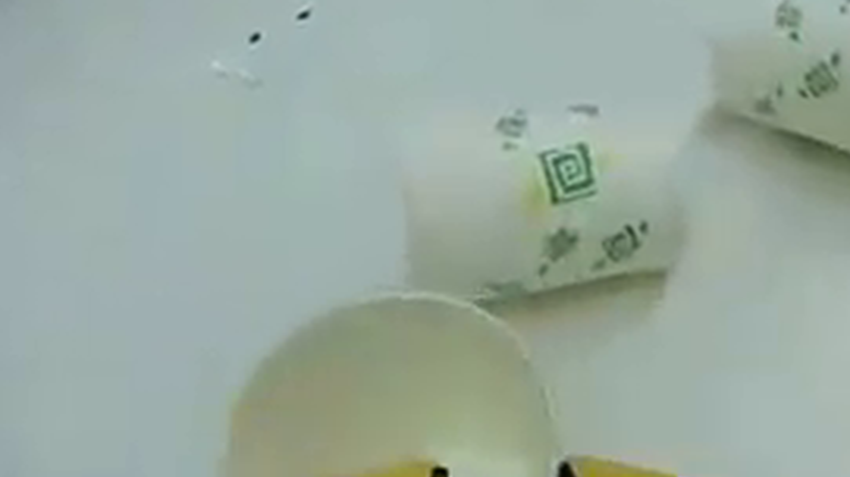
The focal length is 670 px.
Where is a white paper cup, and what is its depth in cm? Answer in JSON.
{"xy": [528, 202], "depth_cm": 20.2}
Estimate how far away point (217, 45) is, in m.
0.424
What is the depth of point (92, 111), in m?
0.410
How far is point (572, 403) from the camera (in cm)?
21.0
